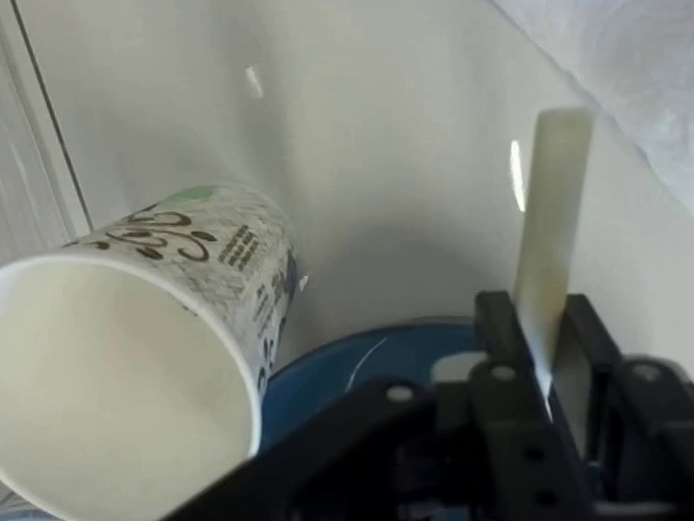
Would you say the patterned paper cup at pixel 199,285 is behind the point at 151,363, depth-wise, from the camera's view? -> No.
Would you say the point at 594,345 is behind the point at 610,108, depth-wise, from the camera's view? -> No.
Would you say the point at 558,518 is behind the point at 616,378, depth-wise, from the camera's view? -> No.
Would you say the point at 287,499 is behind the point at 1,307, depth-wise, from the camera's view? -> No.
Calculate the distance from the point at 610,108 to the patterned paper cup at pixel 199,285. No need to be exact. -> My estimate is 16cm.
